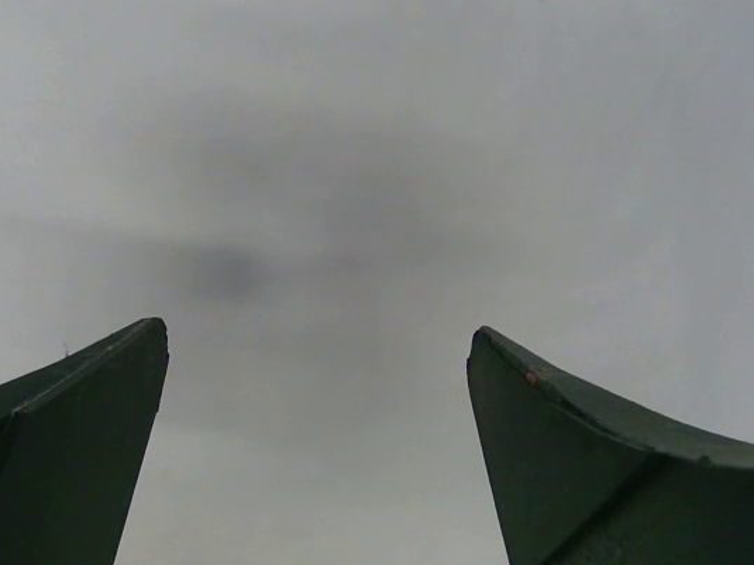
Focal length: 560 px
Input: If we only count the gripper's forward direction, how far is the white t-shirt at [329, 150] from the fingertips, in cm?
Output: Around 8.9cm forward.
